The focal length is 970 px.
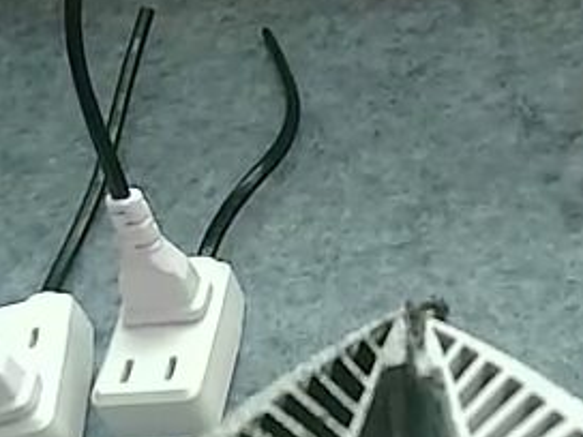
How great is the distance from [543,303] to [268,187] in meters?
0.10

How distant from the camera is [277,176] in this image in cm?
32.7

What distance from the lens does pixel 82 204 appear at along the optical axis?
33.9 cm

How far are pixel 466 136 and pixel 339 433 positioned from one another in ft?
0.72

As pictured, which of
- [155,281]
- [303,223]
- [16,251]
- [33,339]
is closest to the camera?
[155,281]

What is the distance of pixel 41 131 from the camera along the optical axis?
0.38 metres

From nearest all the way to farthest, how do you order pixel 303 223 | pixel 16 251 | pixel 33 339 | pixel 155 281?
pixel 155 281 < pixel 33 339 < pixel 303 223 < pixel 16 251

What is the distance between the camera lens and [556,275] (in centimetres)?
26.4

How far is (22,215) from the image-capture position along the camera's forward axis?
34.9cm

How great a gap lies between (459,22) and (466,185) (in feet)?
0.29

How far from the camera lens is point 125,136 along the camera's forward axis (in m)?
0.36

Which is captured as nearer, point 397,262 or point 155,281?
point 155,281

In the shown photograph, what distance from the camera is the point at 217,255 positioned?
12.12 inches

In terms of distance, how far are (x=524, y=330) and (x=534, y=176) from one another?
5.9 centimetres

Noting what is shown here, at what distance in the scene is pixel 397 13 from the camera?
0.37 m

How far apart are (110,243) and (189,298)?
75 millimetres

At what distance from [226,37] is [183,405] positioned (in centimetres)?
18.6

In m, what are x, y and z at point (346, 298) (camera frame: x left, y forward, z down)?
(-0.016, 0.281, 0.023)

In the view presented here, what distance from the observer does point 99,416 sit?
25.9cm

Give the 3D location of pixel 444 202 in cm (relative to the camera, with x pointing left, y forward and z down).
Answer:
(-4.7, 29.6, -0.5)

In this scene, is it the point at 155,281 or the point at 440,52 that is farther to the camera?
the point at 440,52

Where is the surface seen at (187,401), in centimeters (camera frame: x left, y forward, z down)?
(2.5, 24.9, 4.6)
